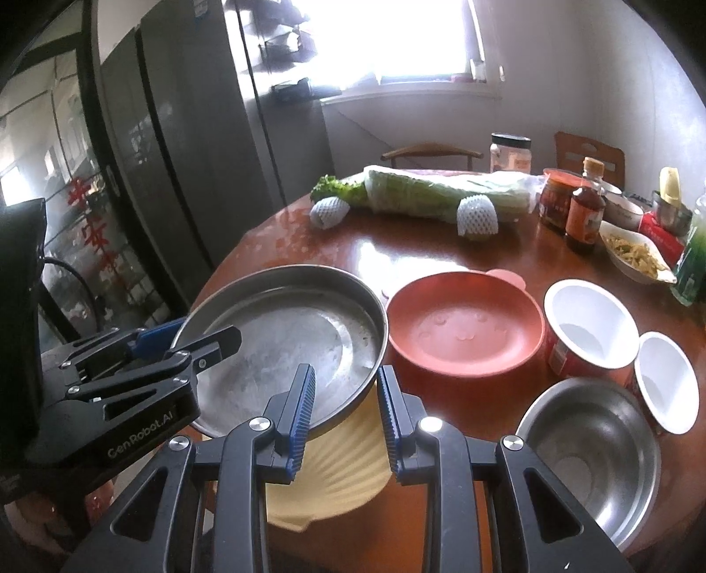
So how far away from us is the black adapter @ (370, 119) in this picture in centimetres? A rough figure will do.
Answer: not in frame
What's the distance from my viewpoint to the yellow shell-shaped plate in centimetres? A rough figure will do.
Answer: 16 cm
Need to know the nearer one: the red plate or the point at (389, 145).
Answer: the red plate
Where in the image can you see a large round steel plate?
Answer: (287, 335)
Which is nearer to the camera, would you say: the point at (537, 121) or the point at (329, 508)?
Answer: the point at (329, 508)
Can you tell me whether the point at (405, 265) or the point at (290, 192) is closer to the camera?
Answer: the point at (405, 265)
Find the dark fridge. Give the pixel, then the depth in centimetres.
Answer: (177, 154), 83 cm
